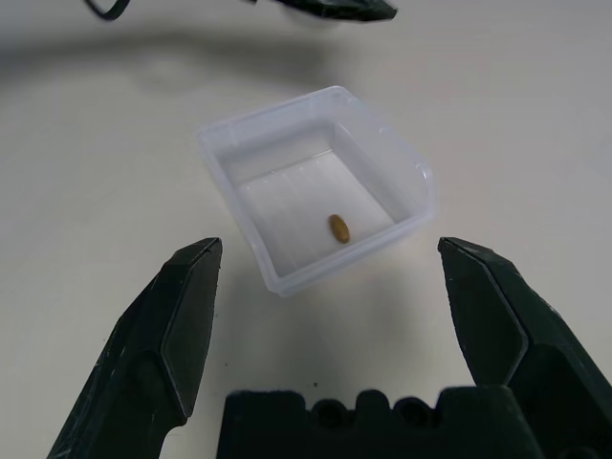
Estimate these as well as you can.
[request] Say whether point 338,419 is located less than 2.9 centimetres from the camera that shot this. Answer yes or no.
[reply] no
[request] Distance from point 84,423 to point 154,255 (centimeters)?
[reply] around 16.9 centimetres
[request] Along the viewing direction, how far away is point 363,174 (centimeters)?
[reply] around 25.1 centimetres
